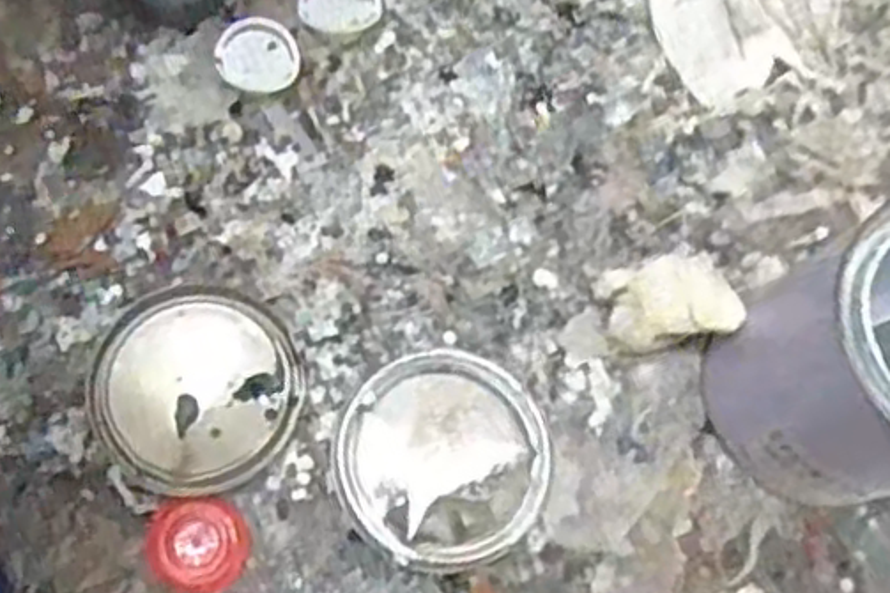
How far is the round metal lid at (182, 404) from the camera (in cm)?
49.4
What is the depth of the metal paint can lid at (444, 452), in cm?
48.2
